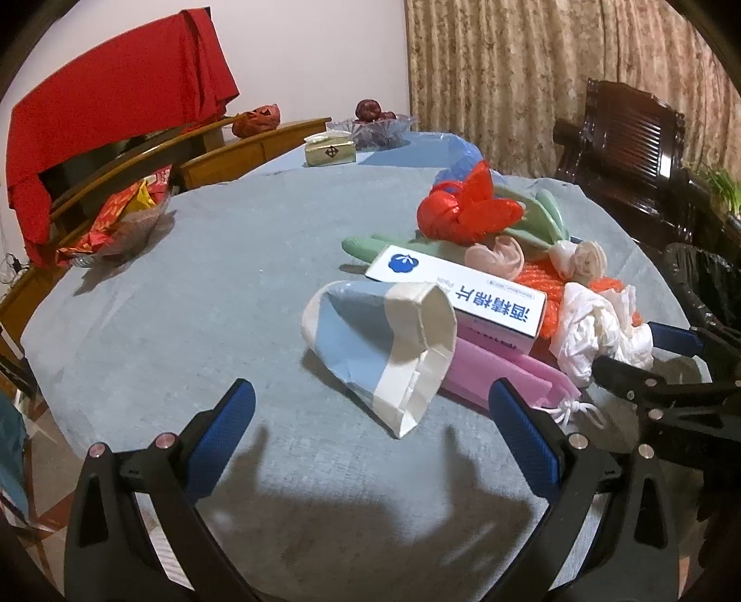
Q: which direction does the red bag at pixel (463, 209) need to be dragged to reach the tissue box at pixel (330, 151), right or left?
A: left
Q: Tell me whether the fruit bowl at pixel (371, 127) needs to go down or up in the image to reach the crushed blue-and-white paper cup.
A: down
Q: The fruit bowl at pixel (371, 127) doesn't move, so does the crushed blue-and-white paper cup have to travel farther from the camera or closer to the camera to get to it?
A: farther
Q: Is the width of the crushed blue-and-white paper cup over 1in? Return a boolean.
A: True
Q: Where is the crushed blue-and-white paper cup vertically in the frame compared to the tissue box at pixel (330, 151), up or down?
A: down
